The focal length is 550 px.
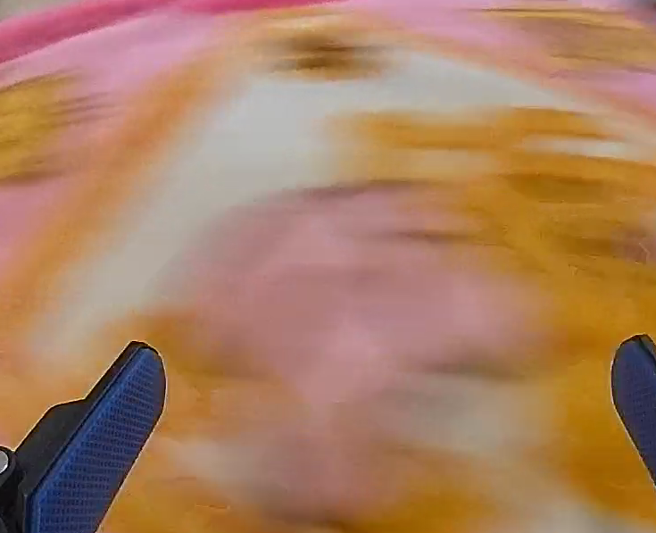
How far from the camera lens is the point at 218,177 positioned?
29.6cm

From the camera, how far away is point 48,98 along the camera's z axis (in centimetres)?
35.8

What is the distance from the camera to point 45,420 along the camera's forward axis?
8.3 cm

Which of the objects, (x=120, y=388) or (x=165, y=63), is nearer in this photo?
(x=120, y=388)

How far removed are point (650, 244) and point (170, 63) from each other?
351mm

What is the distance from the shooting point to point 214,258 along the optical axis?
0.254m

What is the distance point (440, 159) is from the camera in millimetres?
308

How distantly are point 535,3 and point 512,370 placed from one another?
0.459m

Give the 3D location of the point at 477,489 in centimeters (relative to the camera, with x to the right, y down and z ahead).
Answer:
(5.0, 7.9, 17.7)

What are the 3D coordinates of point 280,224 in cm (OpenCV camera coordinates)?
(-2.3, -2.0, 26.9)

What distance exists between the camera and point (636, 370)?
9.5cm

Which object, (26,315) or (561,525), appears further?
(26,315)

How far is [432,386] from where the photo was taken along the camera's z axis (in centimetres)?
20.4

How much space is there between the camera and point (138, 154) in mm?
311

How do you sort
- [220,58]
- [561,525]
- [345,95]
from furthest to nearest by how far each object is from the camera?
1. [220,58]
2. [345,95]
3. [561,525]

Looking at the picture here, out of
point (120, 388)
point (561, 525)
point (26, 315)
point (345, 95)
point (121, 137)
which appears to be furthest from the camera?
point (345, 95)

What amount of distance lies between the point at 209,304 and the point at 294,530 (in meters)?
0.104

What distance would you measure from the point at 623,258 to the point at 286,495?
195mm

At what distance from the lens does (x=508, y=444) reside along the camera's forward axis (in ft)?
0.613

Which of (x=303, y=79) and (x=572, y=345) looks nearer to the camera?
(x=572, y=345)

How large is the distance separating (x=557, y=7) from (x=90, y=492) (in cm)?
59.3

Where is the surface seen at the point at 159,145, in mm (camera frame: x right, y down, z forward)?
(-103, -71, 317)

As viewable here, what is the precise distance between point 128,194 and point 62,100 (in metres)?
0.137
